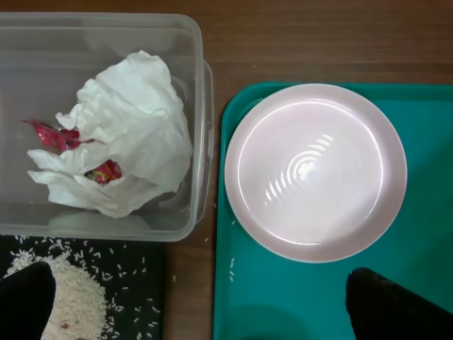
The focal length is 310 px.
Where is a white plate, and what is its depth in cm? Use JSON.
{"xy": [315, 166], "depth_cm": 33.2}
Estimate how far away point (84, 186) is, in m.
0.295
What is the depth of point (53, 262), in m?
0.353
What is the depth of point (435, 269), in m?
0.328
